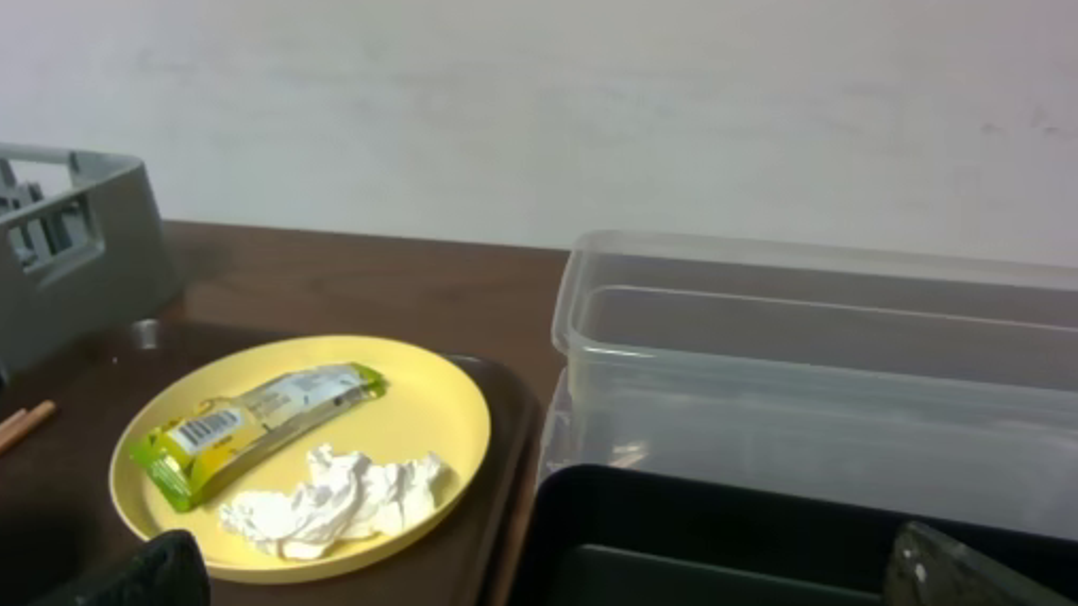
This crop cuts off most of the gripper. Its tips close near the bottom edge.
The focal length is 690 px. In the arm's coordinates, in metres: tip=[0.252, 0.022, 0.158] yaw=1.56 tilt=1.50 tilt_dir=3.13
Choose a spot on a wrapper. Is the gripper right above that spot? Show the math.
Wrapper: at (251, 419)
Going straight down, the gripper lands: below the picture
Gap right in the picture ≈ -0.142 m
Gap up in the picture ≈ 0.219 m
Picture right, in the arm's axes = (cos(yaw), sin(yaw)) = (cos(1.56), sin(1.56)) = (0.011, 1.000)
Picture up, in the arm's axes = (-sin(yaw), cos(yaw)) = (-1.000, 0.011)
Move = gap right * picture right + gap up * picture up = -0.142 * (0.011, 1.000) + 0.219 * (-1.000, 0.011) = (-0.221, -0.140) m
Target = tip + move = (0.252, 0.022) + (-0.221, -0.140) = (0.031, -0.118) m
Length of the move = sqrt((-0.221)^2 + (-0.140)^2) = 0.262 m
Lined up (within 0.02 m)? 0.262 >= 0.02, so no
